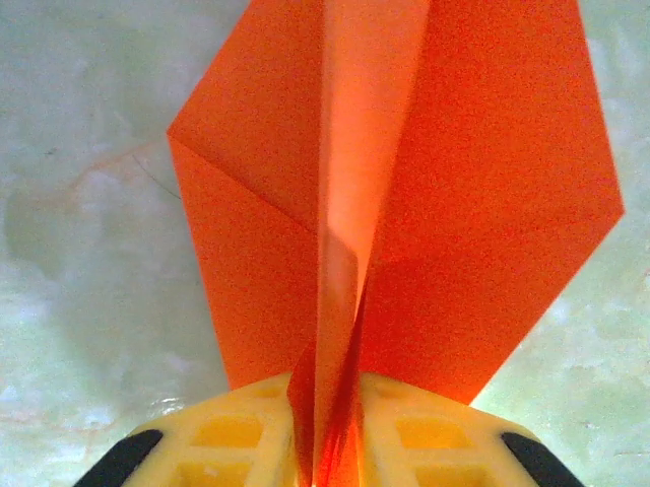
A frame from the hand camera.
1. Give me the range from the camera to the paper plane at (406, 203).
103 millimeters
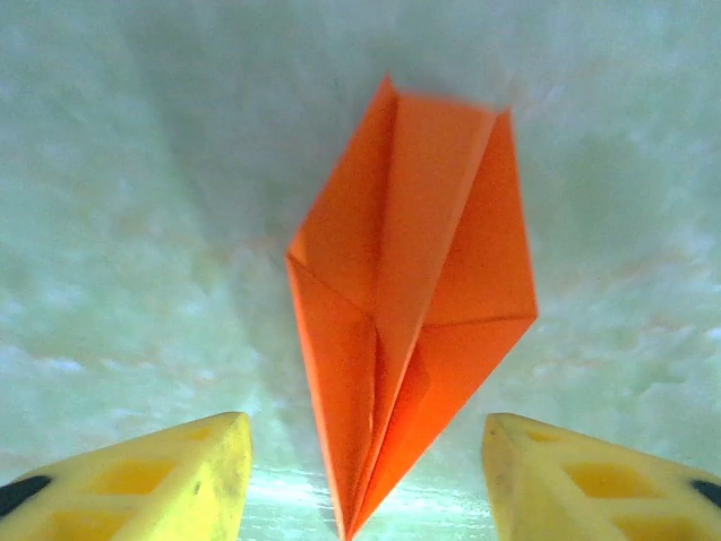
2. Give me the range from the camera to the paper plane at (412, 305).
175 millimeters
